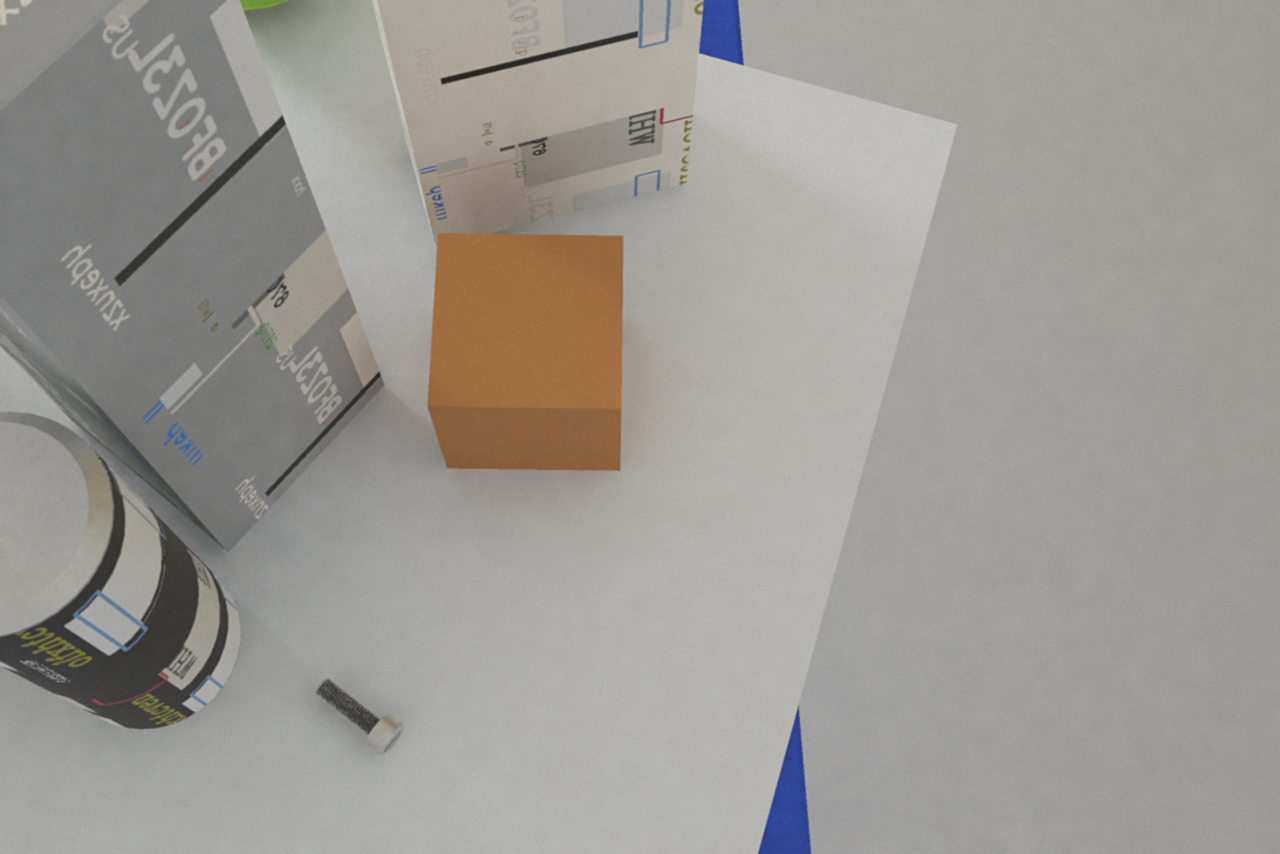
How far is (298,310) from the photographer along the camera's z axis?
406 millimetres

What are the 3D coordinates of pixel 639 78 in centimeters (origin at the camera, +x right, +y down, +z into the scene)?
(0.0, -10.4, 44.9)

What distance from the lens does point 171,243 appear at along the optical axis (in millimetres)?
334

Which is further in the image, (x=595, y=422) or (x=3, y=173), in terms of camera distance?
(x=595, y=422)

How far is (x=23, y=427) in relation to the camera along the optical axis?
343mm

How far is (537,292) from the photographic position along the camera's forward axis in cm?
44.3

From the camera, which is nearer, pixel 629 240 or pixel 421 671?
pixel 421 671

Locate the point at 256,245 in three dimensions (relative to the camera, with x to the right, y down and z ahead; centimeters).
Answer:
(-9.3, -4.4, 36.6)

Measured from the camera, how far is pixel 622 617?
467 millimetres

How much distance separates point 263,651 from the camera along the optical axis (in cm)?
46.1

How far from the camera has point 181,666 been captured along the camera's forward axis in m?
0.413

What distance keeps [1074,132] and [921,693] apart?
21.49 inches

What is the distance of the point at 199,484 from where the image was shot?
1.388 ft

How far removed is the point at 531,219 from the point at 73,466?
0.684 feet

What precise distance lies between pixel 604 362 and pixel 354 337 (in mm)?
76

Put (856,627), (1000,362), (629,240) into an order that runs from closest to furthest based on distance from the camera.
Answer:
1. (629,240)
2. (856,627)
3. (1000,362)

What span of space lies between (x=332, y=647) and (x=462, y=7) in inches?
7.69
